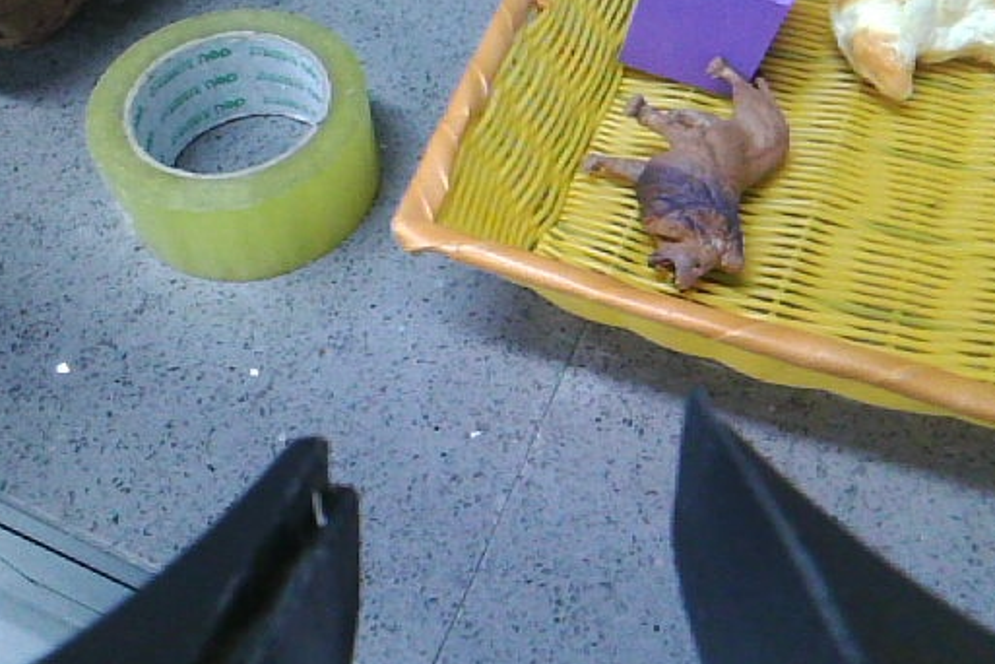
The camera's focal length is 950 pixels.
> i'm wondering: would 600 mm forward take the fingertips past the tape at x=210, y=70?
Yes.
> Must the yellow basket at x=930, y=274 travel right to line up horizontally with the gripper, which stays where it is?
No.
> Seen from the wrist camera, is moving the tape at x=210, y=70 toward the yellow basket at x=930, y=274 a move to the right or to the left?
Right.
> If the gripper travels 150 mm the way it's pointing, do its fingertips stop short of the point level with the yellow basket at x=930, y=274?
Yes.
> To be placed on the tape at x=210, y=70, does the yellow basket at x=930, y=274 have to go down or up in the frame?
Up.
